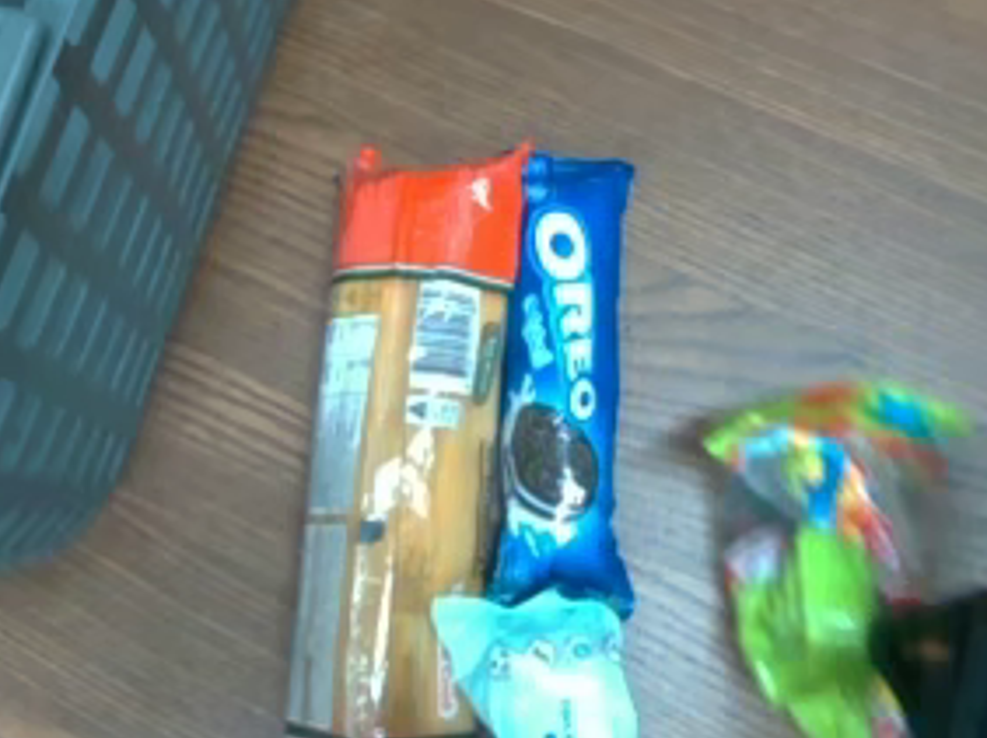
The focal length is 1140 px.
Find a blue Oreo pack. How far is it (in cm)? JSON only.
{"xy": [558, 372], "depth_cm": 46.0}
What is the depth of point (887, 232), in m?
0.515
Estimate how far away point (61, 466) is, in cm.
37.7
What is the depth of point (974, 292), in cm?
50.8
